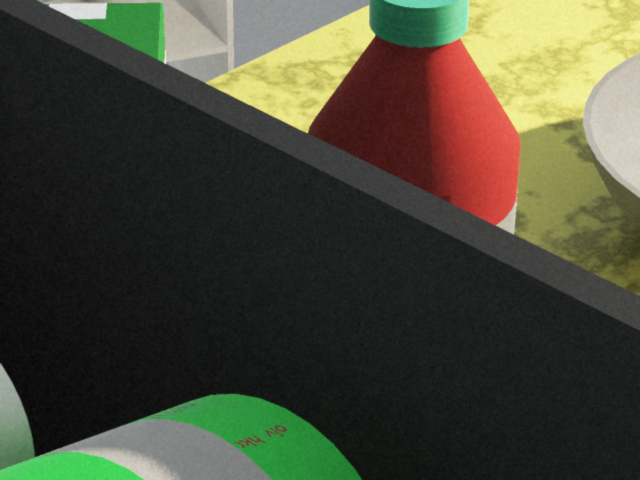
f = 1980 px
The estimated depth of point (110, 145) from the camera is 47.6 cm.
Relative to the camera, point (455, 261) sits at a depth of 40.6 cm.
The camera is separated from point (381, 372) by 43.9 cm.
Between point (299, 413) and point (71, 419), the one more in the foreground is point (299, 413).
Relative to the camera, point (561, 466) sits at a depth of 41.0 cm.
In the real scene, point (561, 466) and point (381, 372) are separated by 5.0 cm, point to point.
